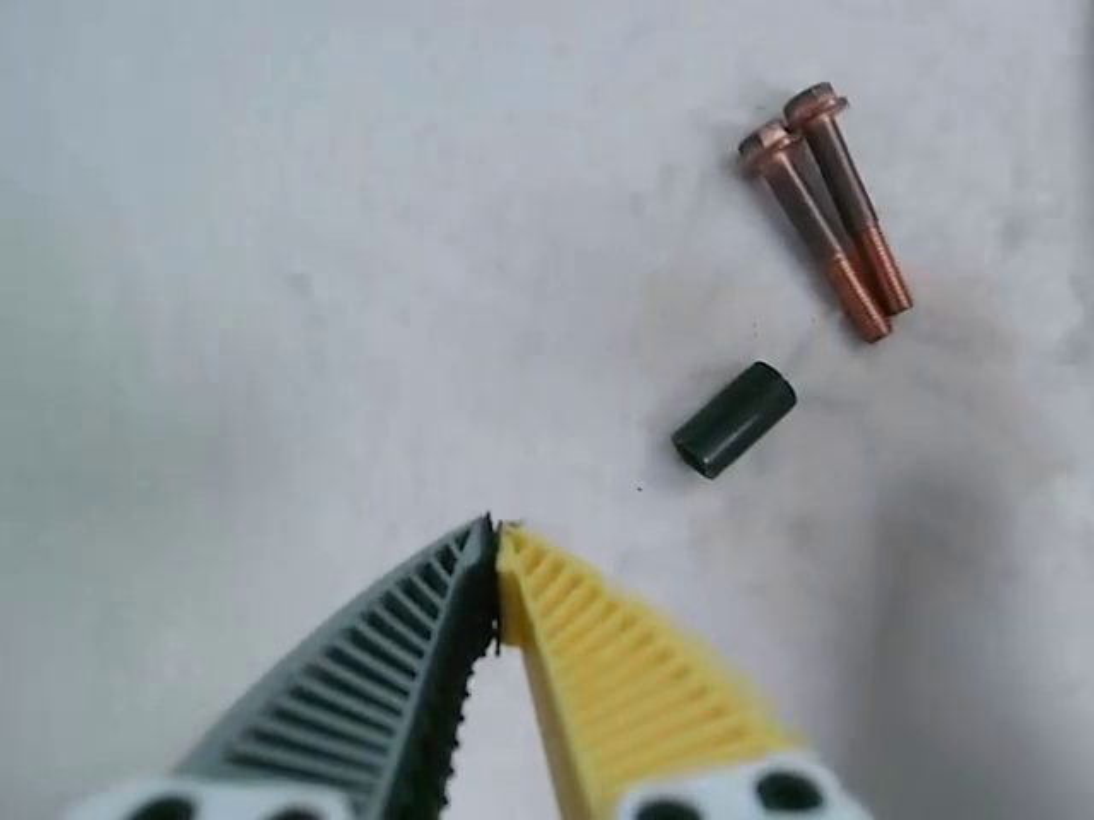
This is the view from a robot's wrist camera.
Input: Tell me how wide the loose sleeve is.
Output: 1.7cm.
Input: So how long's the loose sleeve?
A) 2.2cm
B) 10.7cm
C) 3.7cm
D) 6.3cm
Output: C
